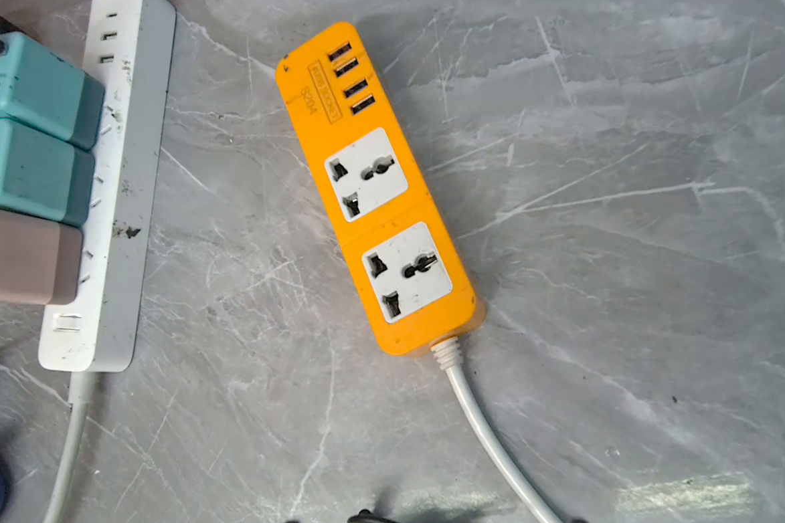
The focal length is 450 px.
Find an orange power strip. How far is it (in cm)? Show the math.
Location: (419, 299)
Opposite edges: (302, 46), (439, 341)
Size in pixels = sqrt((439 - 302)^2 + (341 - 46)^2) = 325 px
Real size: about 15.8 cm
Depth = focal length * real size / size in pixels = 450 * 15.8 / 325 = 21.9 cm
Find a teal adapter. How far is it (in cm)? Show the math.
Location: (31, 87)
Opposite edges: (29, 126), (54, 54)
Size in pixels = sqrt((54 - 29)^2 + (126 - 54)^2) = 76 px
Real size: about 4.0 cm
Depth = focal length * real size / size in pixels = 450 * 4.0 / 76 = 23.7 cm
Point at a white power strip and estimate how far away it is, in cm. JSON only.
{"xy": [90, 327], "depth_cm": 24.8}
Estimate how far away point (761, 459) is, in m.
0.19
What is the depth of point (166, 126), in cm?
28.6
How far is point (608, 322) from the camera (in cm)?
21.1
